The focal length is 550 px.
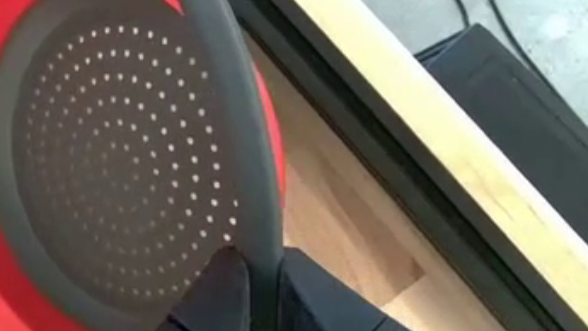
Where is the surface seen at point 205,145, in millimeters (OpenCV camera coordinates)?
(-22, -5, 135)

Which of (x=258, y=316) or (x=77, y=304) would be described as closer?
(x=258, y=316)

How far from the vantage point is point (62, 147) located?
0.484ft

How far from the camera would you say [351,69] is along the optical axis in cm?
19.4

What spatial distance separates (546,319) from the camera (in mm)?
185

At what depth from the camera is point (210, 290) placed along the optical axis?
0.084 meters

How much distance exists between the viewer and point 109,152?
0.143 metres

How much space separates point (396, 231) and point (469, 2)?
2.519ft

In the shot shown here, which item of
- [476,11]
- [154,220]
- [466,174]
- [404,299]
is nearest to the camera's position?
[154,220]

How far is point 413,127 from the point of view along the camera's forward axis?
19.1 centimetres

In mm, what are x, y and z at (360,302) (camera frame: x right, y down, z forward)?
(9, 20, 82)

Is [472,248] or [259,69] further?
[259,69]

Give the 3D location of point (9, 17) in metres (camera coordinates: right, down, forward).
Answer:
(-0.078, -0.041, 0.145)

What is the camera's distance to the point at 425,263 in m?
0.212

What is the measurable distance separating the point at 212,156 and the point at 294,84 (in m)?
0.087

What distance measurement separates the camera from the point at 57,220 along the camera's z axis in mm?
151

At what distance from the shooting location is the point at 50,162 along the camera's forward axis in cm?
15.0

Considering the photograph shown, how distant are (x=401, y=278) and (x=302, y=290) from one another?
0.136 metres

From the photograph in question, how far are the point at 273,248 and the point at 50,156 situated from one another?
0.085 m

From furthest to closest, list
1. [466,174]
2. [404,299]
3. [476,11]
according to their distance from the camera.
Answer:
[476,11], [404,299], [466,174]

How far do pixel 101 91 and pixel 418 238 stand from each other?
128 millimetres

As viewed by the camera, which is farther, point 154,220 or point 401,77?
point 401,77

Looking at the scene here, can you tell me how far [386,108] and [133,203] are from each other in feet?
0.304
